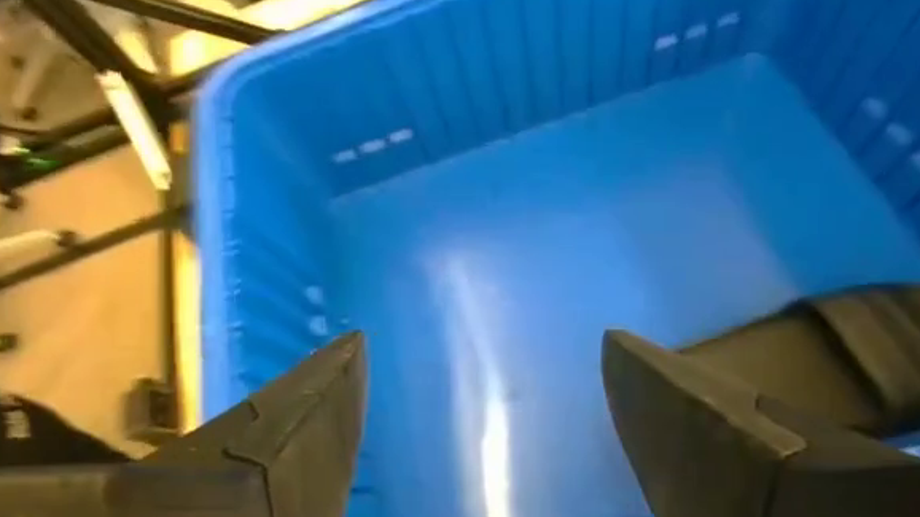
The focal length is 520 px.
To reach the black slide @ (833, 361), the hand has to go right.
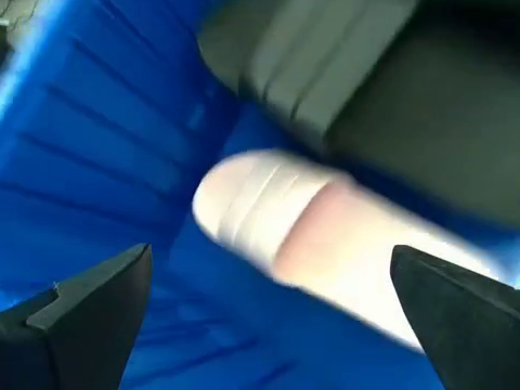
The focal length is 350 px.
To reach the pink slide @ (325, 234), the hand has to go right.
